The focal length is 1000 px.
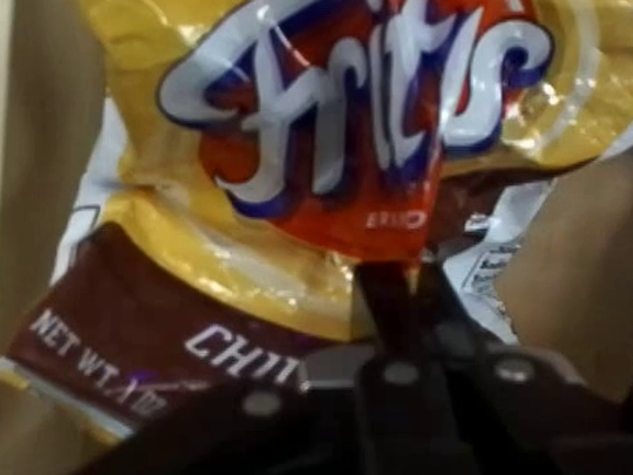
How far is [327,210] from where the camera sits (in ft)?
0.54

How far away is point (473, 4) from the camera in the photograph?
0.15 m

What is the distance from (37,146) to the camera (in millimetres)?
218

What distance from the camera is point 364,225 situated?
0.16m

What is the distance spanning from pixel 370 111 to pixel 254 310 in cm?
3.8

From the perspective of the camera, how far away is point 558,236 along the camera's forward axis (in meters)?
0.29

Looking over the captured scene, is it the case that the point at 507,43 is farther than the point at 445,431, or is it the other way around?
the point at 507,43

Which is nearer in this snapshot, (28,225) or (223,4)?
(223,4)

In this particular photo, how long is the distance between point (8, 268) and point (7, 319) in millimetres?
13

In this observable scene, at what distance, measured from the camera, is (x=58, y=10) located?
0.22 m

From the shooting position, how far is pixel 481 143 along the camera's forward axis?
0.16 metres

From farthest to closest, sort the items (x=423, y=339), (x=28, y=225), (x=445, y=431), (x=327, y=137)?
(x=28, y=225)
(x=327, y=137)
(x=423, y=339)
(x=445, y=431)

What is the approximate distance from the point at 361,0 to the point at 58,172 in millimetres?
106

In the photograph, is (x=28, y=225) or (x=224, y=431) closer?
(x=224, y=431)

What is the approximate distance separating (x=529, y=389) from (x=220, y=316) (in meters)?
0.06

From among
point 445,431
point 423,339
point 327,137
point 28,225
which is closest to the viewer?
point 445,431

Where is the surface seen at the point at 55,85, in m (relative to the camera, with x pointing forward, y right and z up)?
(0.222, -0.059, 0.034)

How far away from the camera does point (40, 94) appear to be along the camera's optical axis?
214mm

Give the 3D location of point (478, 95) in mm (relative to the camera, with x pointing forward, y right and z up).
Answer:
(159, 25, 22)

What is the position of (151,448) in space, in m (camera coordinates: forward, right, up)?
(0.112, -0.019, -0.024)

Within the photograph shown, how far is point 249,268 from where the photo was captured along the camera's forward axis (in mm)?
169

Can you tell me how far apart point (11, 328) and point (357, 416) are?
130 mm
